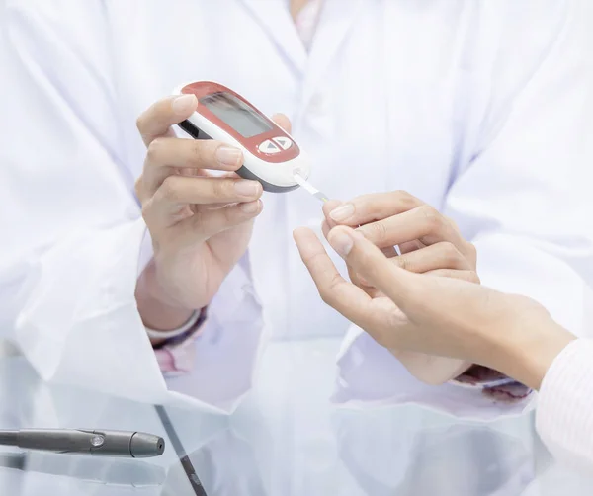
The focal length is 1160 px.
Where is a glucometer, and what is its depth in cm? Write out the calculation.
Pixel: (247, 136)
Edges: (182, 85), (324, 200)
Span in the image = √((324 − 182)² + (200 − 85)²) = 183 px
Actual span ≈ 10.3 cm
Depth = focal length × actual span / span in the image = 1160 × 10.3 / 183 = 65.3 cm
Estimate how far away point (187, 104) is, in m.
0.65
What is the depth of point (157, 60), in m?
0.82
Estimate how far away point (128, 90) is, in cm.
80.8
